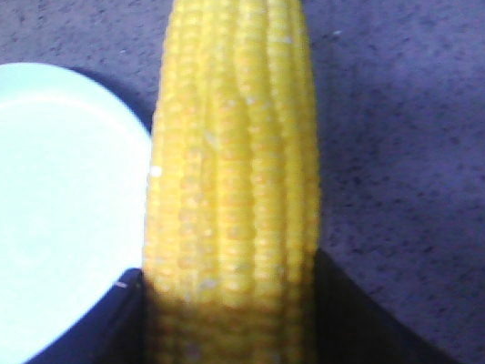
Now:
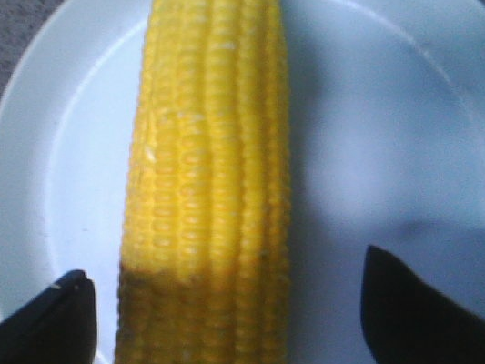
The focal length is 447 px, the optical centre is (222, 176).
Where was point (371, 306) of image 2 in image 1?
on the gripper
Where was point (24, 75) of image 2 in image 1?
out of view
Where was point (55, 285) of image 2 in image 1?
on the gripper
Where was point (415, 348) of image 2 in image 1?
on the gripper
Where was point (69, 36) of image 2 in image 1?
out of view
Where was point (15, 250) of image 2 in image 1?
out of view
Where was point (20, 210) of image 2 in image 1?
out of view
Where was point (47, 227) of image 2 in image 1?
out of view
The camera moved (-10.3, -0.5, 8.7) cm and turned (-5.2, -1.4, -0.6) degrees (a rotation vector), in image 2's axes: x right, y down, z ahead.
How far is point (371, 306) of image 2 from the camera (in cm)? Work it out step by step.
Match in image 1: it moves with the camera, so can't triangulate
Estimated depth ≈ 11.4 cm
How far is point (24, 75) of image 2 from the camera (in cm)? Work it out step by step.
Match in image 1: out of view, so can't triangulate
Estimated depth ≈ 16.3 cm
